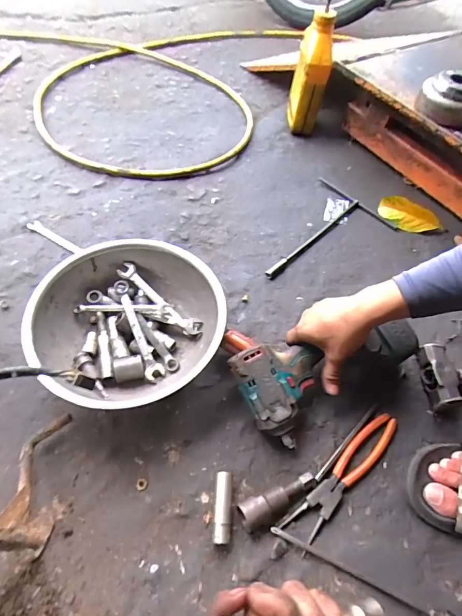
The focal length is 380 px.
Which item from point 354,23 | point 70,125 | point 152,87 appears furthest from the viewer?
point 354,23

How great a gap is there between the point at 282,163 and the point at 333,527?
2.378ft

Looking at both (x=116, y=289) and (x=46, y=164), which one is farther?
(x=46, y=164)

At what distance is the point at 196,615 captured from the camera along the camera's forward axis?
0.416 m

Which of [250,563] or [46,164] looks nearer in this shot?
[250,563]

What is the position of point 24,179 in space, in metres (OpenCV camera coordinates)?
(-0.428, -0.266, 0.789)

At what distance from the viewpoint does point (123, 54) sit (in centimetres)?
108.9

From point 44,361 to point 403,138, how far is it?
799 millimetres

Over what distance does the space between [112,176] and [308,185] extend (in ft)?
1.375

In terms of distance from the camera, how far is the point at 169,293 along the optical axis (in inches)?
25.09

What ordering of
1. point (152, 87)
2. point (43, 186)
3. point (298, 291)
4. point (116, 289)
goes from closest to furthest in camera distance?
point (116, 289) < point (298, 291) < point (43, 186) < point (152, 87)

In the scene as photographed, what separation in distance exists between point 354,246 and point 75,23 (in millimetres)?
1174

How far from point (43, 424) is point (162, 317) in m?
0.218

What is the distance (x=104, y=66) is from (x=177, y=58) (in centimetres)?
20.6

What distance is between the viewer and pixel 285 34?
1.278 m

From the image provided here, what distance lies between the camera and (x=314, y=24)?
0.766 m

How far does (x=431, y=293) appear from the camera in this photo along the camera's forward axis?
0.447m

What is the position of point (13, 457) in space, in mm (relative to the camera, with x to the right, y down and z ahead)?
(-279, 191, 488)

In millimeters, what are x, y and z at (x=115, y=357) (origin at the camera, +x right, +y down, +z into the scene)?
(-169, 73, 558)

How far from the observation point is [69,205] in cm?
74.6

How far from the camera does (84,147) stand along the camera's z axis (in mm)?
854

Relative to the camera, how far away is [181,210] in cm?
76.3

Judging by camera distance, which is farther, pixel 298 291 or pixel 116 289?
pixel 298 291
